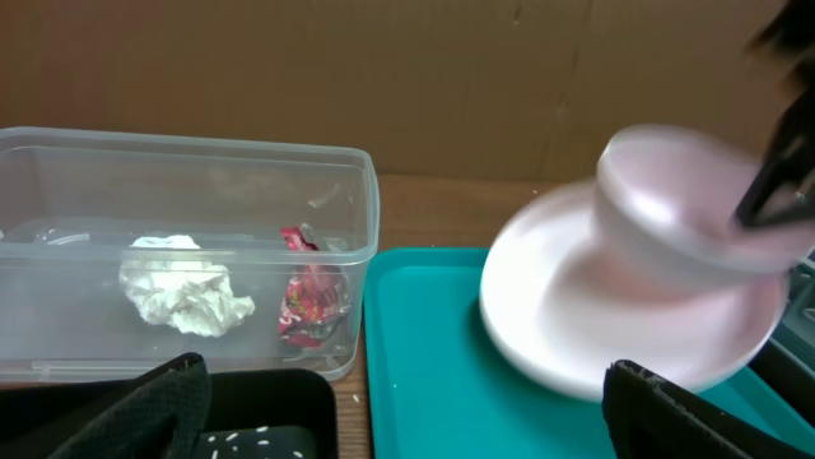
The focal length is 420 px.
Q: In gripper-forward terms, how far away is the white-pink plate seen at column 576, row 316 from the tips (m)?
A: 0.180
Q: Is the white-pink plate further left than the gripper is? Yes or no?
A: No.
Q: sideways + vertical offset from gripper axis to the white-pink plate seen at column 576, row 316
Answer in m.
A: right: 0.126 and down: 0.123
